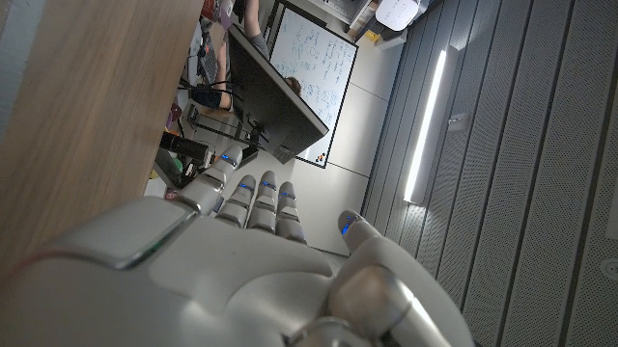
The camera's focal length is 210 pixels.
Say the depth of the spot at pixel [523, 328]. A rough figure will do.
39 inches

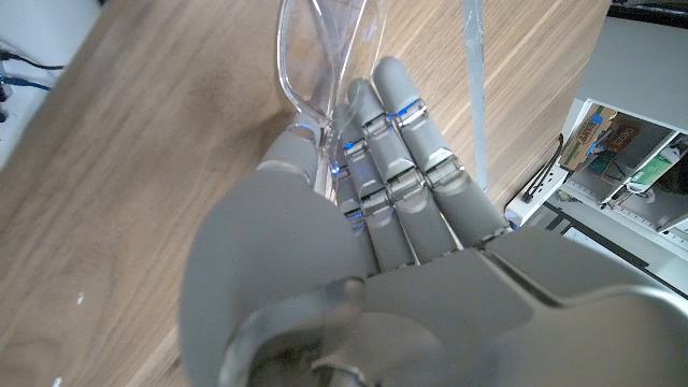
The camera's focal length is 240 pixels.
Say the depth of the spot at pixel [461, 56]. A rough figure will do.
8 inches

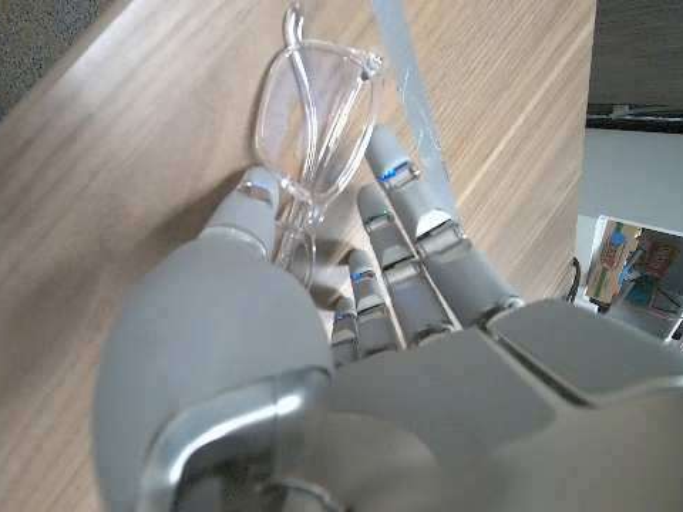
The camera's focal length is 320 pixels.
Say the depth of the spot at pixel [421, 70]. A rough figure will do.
8 inches

